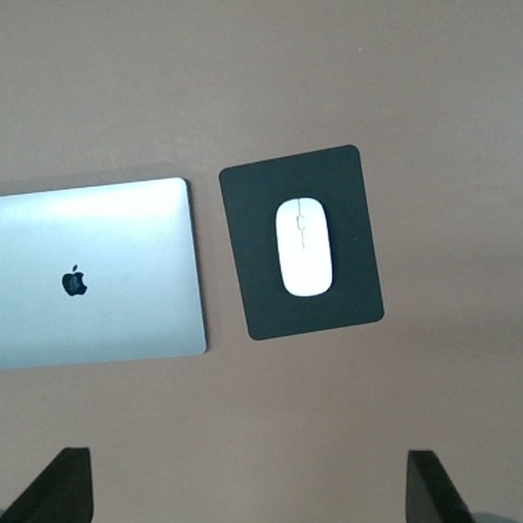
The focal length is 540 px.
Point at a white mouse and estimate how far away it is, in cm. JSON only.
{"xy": [300, 222], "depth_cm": 61.3}
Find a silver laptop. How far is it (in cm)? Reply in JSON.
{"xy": [71, 276], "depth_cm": 64.4}
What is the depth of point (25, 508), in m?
0.117
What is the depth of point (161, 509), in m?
0.691
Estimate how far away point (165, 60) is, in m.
0.609
